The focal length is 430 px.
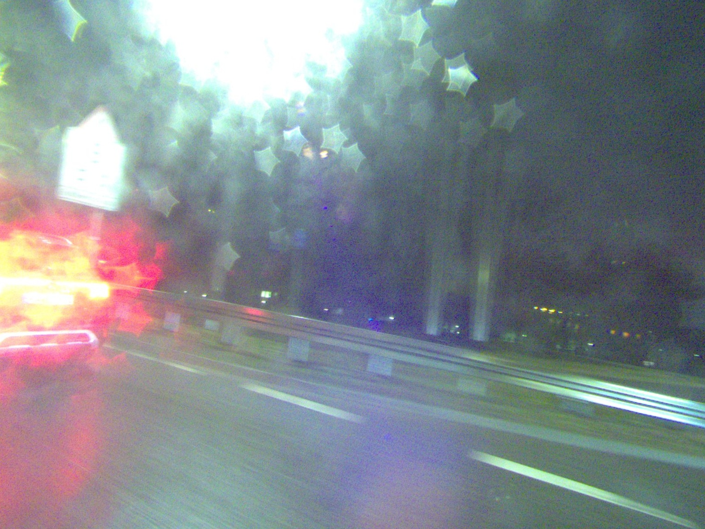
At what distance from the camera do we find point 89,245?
15.7ft

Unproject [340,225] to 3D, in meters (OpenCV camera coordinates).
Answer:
(-1.43, -4.55, 52.29)

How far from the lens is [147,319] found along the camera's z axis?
9.26 m

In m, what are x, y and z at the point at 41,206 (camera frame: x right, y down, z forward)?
(-6.90, -1.24, 9.50)

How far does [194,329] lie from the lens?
28.3 ft

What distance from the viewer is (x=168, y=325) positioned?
28.9 feet

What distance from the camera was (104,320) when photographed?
4.60 metres

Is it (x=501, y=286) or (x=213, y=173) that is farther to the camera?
(x=213, y=173)

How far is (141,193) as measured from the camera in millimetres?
10753

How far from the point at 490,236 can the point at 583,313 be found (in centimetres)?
5274

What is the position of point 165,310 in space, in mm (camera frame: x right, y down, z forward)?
(-3189, 751, 7315)

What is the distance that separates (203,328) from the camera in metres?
9.27

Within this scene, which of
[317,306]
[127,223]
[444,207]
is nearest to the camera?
[127,223]

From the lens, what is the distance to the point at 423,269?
19.0 meters

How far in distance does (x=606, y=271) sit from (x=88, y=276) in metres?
63.1

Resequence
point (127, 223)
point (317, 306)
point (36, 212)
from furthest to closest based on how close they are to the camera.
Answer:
1. point (317, 306)
2. point (127, 223)
3. point (36, 212)

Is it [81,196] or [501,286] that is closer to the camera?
[81,196]

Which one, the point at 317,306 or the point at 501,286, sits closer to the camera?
the point at 317,306

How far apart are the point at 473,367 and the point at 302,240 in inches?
326

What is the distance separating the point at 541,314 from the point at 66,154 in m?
54.9

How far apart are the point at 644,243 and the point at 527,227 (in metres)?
24.5

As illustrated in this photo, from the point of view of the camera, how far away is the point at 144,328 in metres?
7.46

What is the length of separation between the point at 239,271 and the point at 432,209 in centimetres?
3733
